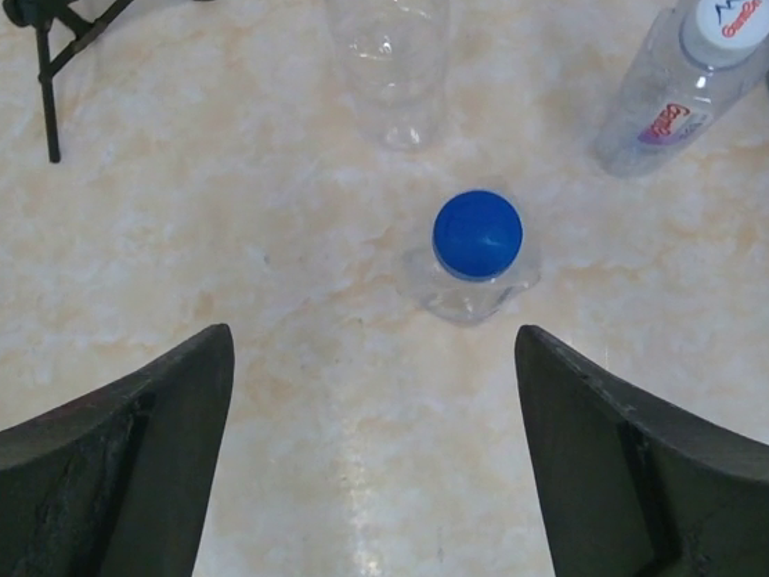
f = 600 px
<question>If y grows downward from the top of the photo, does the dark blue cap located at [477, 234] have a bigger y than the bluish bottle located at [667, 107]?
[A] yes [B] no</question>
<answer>A</answer>
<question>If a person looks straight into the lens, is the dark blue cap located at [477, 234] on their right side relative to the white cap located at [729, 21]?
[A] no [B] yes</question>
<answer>B</answer>
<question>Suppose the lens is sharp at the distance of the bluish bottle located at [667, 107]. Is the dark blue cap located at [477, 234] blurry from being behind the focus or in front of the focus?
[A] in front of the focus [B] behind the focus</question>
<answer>A</answer>
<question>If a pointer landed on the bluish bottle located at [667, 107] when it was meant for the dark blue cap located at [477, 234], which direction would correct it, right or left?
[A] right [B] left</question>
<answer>B</answer>
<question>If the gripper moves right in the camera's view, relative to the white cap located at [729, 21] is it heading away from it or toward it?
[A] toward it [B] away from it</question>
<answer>A</answer>
